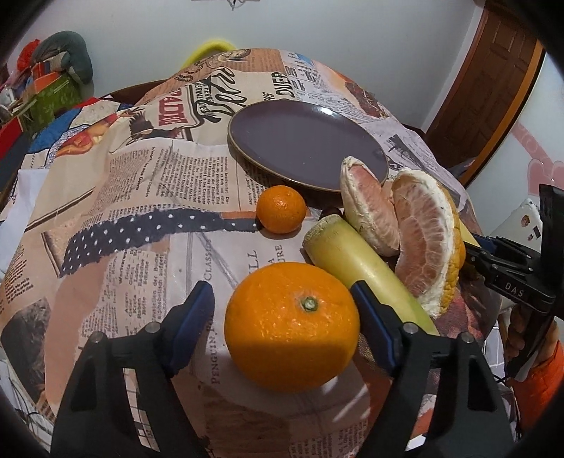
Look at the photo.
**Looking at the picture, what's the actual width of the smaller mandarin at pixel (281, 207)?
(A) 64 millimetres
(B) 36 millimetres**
(B)

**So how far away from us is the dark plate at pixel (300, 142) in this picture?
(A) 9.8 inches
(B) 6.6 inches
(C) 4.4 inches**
(A)

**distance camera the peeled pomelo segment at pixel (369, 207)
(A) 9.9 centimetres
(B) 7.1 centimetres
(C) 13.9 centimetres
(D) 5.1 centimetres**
(C)

